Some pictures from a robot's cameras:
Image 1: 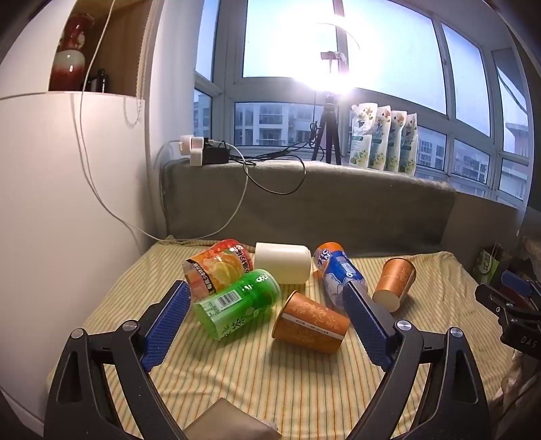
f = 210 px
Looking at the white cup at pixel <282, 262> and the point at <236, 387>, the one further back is the white cup at pixel <282, 262>.
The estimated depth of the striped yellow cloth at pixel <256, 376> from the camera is 19.8 cm.
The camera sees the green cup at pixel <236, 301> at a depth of 25.3 cm.
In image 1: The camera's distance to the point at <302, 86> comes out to 100.2 cm.
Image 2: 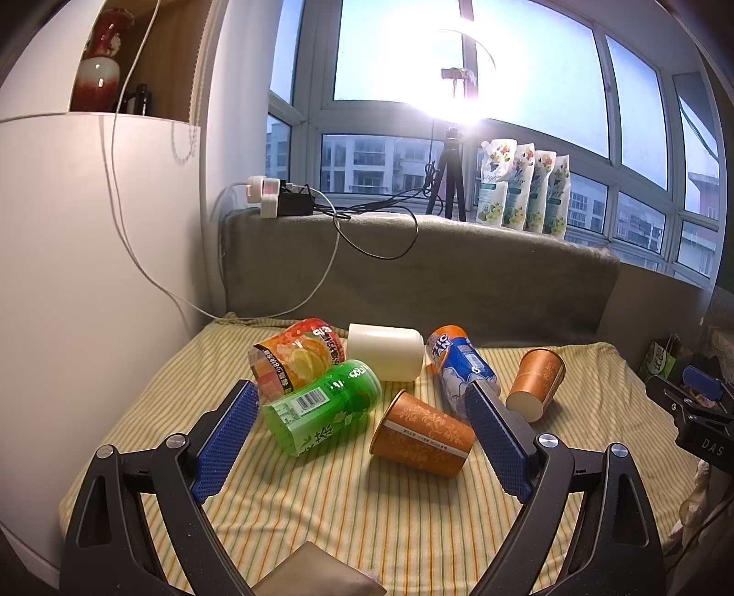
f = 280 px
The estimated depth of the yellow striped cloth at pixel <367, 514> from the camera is 19.0 cm.
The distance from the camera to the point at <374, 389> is 28.4 cm.
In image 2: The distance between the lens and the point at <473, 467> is 23.4 cm.
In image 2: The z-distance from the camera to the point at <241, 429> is 9.2 cm.
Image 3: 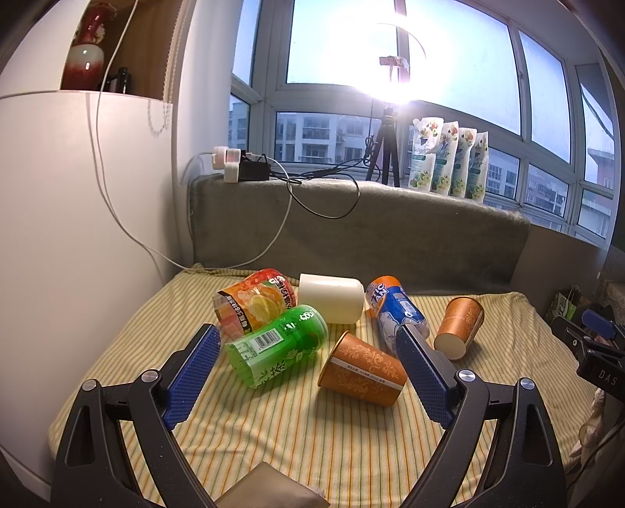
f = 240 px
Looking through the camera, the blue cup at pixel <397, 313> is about 30.0 cm away.
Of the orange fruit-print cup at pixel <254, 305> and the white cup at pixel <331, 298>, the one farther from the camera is the white cup.
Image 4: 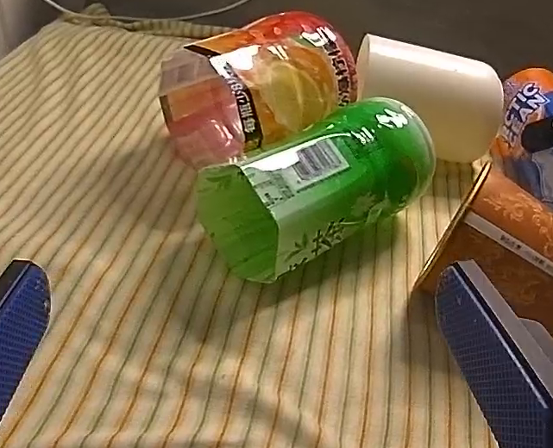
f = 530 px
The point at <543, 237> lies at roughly 21.6 cm from the camera.
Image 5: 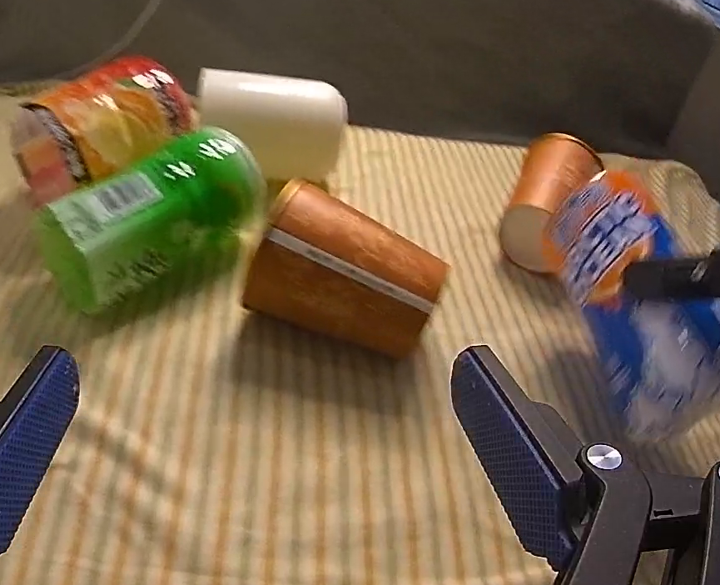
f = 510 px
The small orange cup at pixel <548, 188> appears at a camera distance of 30.9 cm.
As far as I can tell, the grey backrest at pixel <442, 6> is 41.9 cm from the camera.
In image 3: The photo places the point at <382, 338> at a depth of 33.4 cm.
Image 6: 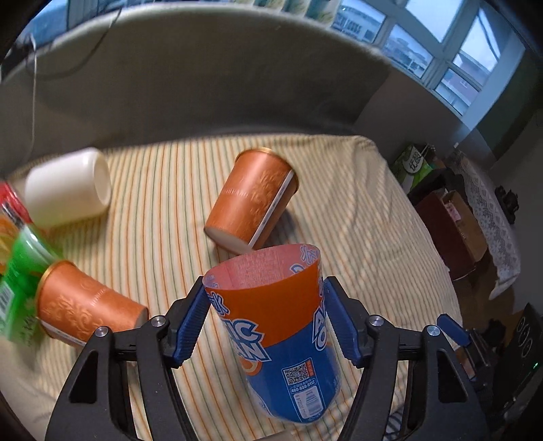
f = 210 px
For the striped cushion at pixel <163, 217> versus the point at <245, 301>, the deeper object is the striped cushion at pixel <163, 217>.
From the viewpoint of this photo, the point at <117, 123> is 22.7 cm away.
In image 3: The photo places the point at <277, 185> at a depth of 45.0 cm.
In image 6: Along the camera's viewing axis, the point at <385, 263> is 23.5 cm out.
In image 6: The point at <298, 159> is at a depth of 28.7 cm.
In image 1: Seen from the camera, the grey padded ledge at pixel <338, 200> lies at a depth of 46.5 cm.
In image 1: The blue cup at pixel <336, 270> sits 31.4 cm from the camera.
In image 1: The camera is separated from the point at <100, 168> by 31.1 cm.
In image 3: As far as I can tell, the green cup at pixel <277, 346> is 24.6 cm from the camera.
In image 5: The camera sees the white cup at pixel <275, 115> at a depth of 30.3 cm.
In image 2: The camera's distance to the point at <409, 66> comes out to 90.2 cm.
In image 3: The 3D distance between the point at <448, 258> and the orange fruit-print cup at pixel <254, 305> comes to 42.3 cm.
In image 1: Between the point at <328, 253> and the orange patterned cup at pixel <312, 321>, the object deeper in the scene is the point at <328, 253>.
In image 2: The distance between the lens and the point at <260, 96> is 57.3 cm.
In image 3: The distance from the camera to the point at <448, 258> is 47.1 cm.
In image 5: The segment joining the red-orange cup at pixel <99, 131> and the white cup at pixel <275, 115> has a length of 11.1 cm.
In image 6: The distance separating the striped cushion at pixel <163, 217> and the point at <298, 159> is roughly 19.6 cm.
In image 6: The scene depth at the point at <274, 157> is 18.1 cm.
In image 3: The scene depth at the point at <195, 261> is 52.5 cm.
